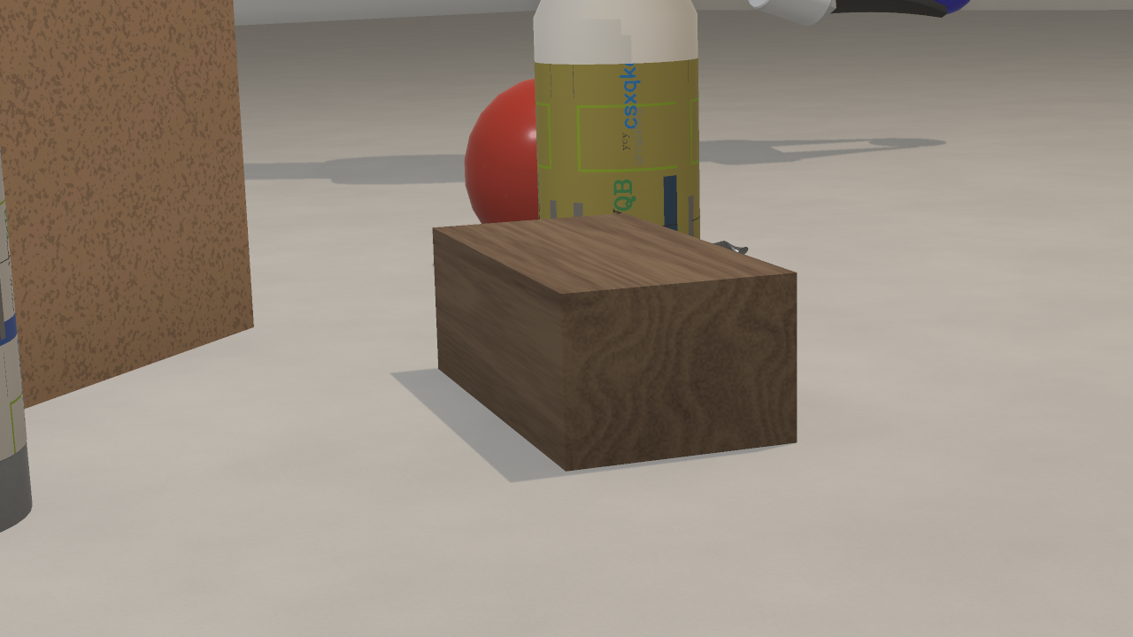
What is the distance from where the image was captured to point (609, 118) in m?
0.536

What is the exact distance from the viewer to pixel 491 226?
1.613ft

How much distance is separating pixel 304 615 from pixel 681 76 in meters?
0.277

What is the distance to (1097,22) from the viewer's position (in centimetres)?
284.4

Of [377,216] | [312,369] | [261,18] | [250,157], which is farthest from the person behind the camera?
[261,18]

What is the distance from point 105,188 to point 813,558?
10.02 inches

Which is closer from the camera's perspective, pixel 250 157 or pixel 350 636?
pixel 350 636

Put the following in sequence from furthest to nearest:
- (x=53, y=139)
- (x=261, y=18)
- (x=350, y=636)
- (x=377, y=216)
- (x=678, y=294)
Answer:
1. (x=261, y=18)
2. (x=377, y=216)
3. (x=53, y=139)
4. (x=678, y=294)
5. (x=350, y=636)

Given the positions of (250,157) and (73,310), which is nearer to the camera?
(73,310)

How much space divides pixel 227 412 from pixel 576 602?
0.566ft

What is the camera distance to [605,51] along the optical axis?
1.746 ft

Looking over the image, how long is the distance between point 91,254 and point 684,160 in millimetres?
184

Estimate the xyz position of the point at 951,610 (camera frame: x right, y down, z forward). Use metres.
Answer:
(0.068, 0.052, 0.306)

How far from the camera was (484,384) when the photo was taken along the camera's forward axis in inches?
17.94

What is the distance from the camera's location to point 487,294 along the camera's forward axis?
44.5 cm

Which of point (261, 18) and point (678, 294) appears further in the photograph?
point (261, 18)

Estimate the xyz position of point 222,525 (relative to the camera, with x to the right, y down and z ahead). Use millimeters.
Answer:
(-72, 44, 364)

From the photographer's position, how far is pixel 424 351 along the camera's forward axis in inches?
20.67

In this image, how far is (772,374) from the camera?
40.9cm

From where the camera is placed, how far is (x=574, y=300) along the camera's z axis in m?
0.389

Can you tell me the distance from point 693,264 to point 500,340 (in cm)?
5.4

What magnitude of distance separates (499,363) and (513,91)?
23.5 centimetres

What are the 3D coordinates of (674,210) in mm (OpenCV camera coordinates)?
(34, -34, 548)
